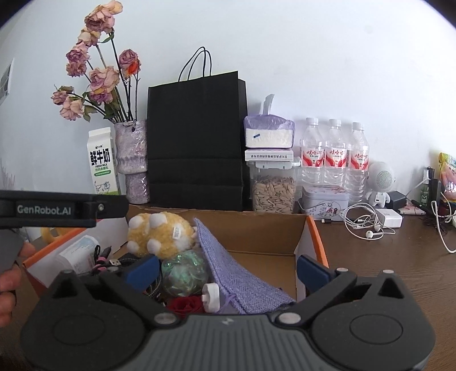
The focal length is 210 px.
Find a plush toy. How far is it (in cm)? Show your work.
Location: (165, 235)
Edges: (162, 212), (162, 259)
Size in the image = 259 − 212 = 47 px
Physical size ≈ 5.1 cm
Depth = focal length × physical size ÷ size in the image = 210 × 5.1 ÷ 47 = 22.8 cm
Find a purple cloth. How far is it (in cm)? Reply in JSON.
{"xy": [255, 296], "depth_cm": 17.9}
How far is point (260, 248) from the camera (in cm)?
32.2
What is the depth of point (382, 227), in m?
0.372
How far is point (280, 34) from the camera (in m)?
0.426
